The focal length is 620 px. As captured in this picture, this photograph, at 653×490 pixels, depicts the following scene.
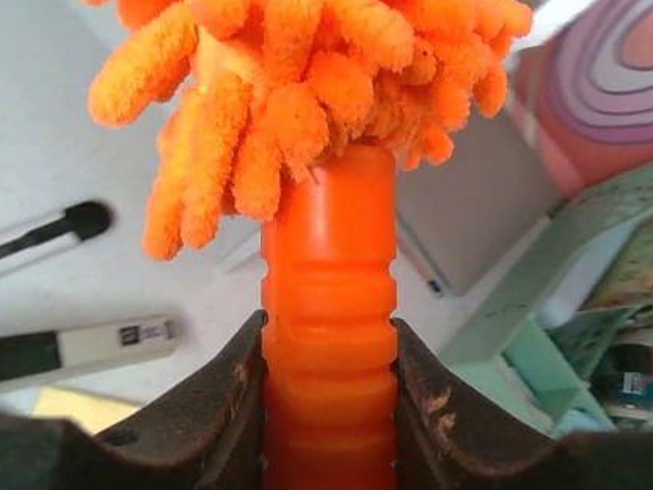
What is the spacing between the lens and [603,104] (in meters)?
0.667

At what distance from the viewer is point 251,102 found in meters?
0.095

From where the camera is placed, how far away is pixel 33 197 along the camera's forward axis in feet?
1.511

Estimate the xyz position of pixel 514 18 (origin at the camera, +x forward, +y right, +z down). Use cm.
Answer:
(11.2, 3.4, -4.1)

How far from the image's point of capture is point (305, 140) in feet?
0.297

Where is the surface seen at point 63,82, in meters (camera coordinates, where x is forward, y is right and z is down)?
(0.494, -0.207, -0.128)

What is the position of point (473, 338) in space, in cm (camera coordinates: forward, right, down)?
(56.1, 13.3, 8.5)

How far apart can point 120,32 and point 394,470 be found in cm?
36.1

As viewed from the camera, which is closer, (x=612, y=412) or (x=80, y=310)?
(x=80, y=310)

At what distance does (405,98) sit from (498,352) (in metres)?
0.431

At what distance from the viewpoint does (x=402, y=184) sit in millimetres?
606

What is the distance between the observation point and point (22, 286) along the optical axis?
1.445 feet

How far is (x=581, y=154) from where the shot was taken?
720 millimetres

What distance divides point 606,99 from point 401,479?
0.663 meters

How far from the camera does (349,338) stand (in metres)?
0.103

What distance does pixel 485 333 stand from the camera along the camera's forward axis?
21.59 inches

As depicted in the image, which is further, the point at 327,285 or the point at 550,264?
the point at 550,264

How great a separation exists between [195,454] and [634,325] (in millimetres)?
598

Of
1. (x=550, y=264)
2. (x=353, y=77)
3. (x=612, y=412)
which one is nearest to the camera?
(x=353, y=77)

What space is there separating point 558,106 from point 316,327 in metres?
0.679

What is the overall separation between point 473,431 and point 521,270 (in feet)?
1.900

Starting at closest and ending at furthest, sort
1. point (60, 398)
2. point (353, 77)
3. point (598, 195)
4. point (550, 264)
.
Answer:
point (353, 77), point (60, 398), point (550, 264), point (598, 195)
